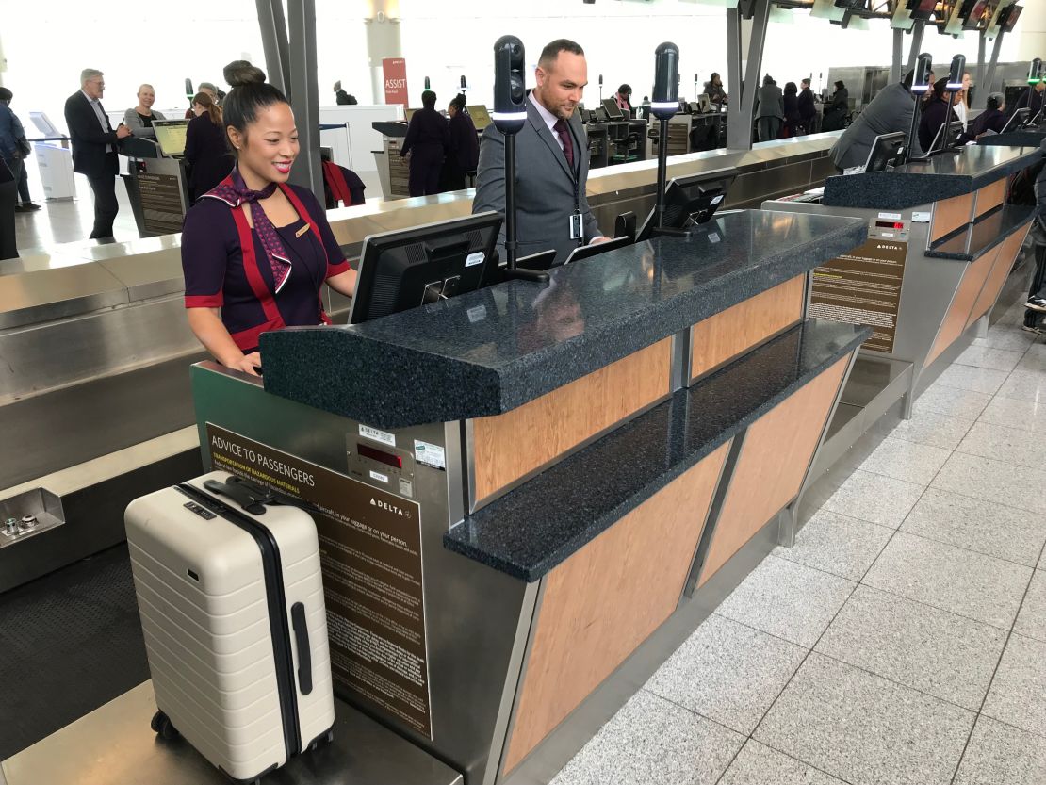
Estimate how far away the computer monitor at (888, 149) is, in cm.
461.7
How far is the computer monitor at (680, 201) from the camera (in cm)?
265.2
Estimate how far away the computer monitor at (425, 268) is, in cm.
180.7
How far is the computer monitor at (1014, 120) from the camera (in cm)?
928.1
